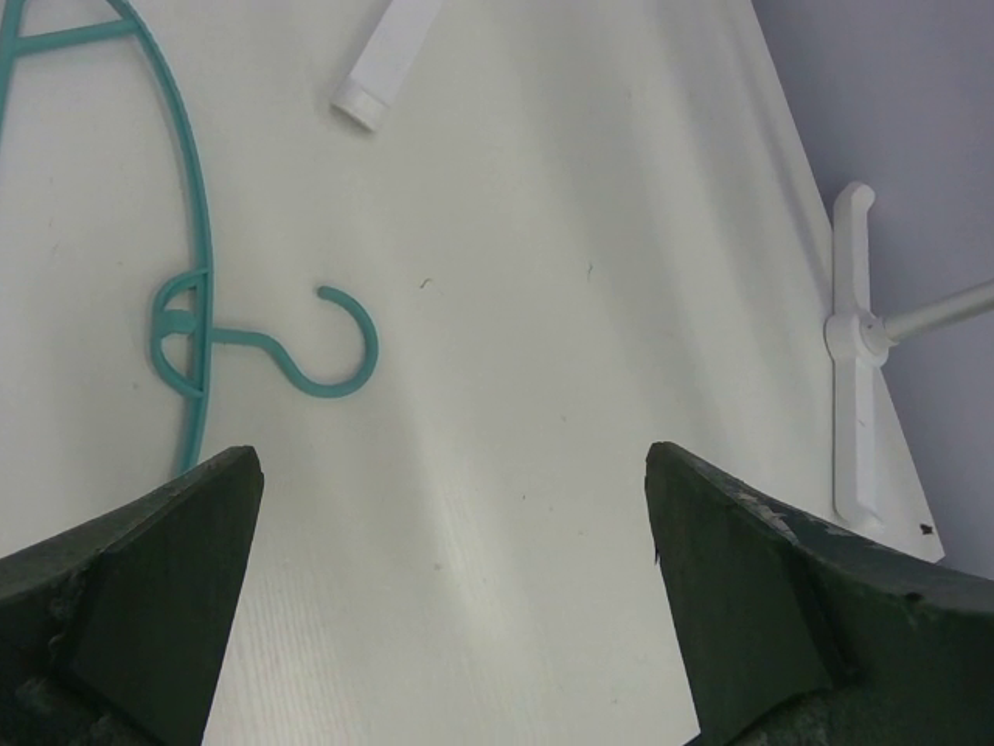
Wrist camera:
to reach the smooth green rod seen at x=114, y=30 do the jaws go right? Return a boolean. False
How far is the smooth green rod seen at x=114, y=30 in front of your fingers, counting only the direction they point? 26.1cm more.
